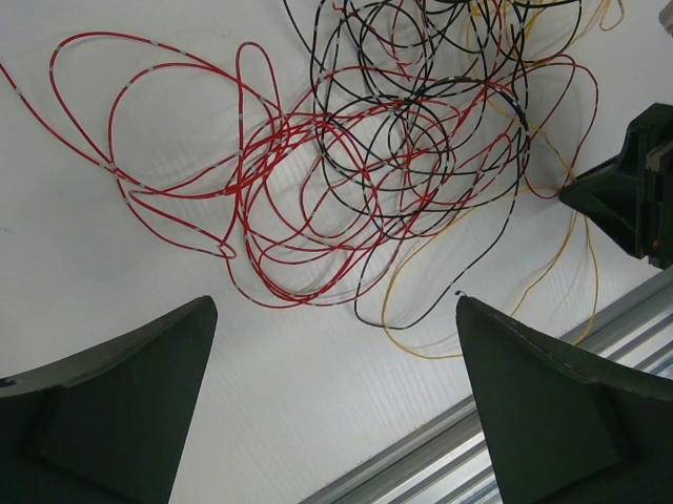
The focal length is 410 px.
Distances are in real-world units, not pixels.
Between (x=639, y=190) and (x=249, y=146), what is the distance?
228mm

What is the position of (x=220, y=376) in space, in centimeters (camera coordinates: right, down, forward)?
(-6.9, 7.6, 27.7)

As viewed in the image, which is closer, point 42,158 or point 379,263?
point 42,158

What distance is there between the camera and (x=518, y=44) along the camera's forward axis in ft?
0.912

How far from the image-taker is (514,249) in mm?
319

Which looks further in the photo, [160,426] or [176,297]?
[176,297]

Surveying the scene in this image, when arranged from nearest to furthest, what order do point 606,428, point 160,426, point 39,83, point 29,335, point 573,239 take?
1. point 606,428
2. point 160,426
3. point 39,83
4. point 29,335
5. point 573,239

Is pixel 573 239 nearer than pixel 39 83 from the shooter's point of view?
No

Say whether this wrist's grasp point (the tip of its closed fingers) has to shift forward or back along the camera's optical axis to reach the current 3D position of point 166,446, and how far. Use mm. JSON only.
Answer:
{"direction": "back", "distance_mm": 39}

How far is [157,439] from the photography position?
106mm

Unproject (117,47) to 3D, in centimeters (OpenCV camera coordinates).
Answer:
(-11.0, -11.6, 22.0)

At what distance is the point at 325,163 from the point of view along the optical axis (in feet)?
0.865

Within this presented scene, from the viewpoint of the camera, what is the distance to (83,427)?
7.6 centimetres

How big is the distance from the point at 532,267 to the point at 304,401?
21.0 centimetres

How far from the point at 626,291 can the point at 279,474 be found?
341 mm

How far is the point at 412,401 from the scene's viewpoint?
0.325 m

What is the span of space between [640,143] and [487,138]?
99mm

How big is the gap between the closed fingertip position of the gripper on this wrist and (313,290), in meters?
0.132

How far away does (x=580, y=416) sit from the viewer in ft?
0.235

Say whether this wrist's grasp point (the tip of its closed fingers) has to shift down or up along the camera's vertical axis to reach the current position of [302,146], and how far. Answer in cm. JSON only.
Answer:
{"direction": "up", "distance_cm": 9.0}

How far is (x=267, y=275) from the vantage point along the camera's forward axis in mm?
270

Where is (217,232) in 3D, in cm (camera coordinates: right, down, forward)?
(-6.6, -1.9, 25.6)

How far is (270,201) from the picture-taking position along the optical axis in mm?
260

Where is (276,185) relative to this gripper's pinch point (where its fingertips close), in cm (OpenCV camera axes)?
(-2.8, -6.6, 10.9)

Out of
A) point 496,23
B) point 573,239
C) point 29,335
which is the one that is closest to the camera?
point 29,335

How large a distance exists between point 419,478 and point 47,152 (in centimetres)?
35.3

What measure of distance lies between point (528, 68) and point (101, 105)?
0.913 ft
